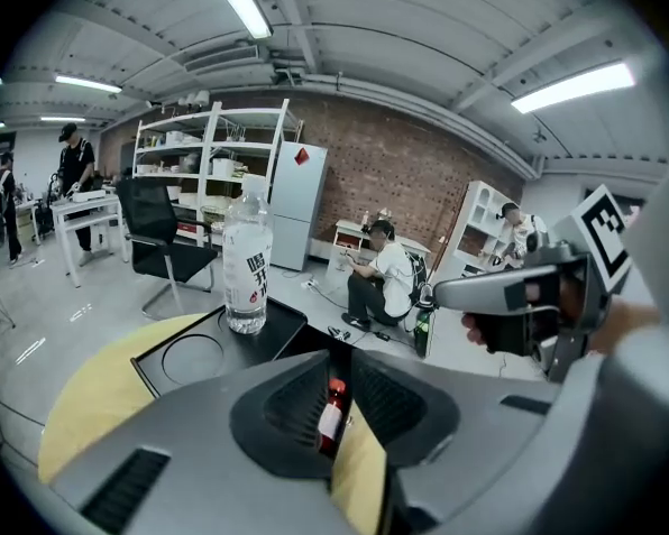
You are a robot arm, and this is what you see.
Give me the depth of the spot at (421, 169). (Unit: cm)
About 209.8 centimetres.
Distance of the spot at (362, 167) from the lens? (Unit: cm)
About 217.4 centimetres.
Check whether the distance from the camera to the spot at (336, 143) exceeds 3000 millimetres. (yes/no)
No.
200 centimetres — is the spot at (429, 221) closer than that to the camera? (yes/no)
No.
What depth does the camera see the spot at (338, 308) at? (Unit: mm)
About 1680 millimetres.
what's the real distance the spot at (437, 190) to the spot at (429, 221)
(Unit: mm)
About 497 millimetres.
